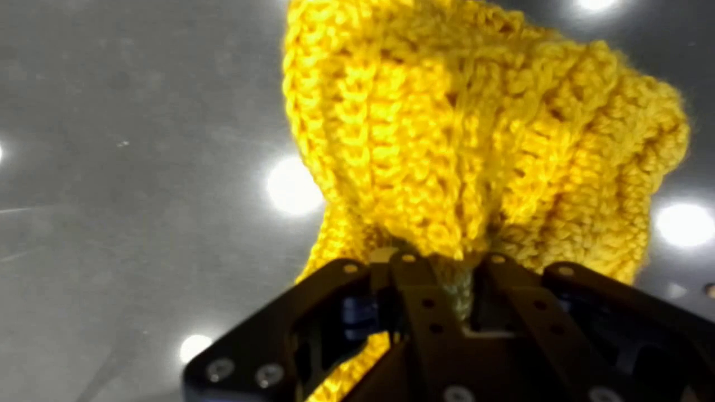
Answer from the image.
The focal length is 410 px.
- how far the bunched cloth at pixel column 414, row 128 from point column 185, row 220
Report lengths in centimeters. No need to be exact. Write numbers in words.
- Thirteen centimetres.
- Give me the depth of the bunched cloth at pixel column 414, row 128. Report lengths in centimeters. No need to be exact. Write numbers in words.
- Thirteen centimetres.
- Where along the depth axis is point column 536, row 19, counting from the camera? Report lengths in centimeters. No need to be exact. Write numbers in words.
- Sixteen centimetres.
- How far is point column 386, row 144 from me, looking through this camera? Report lengths in centimeters. No need to be exact. Write numbers in words.
- Thirteen centimetres.
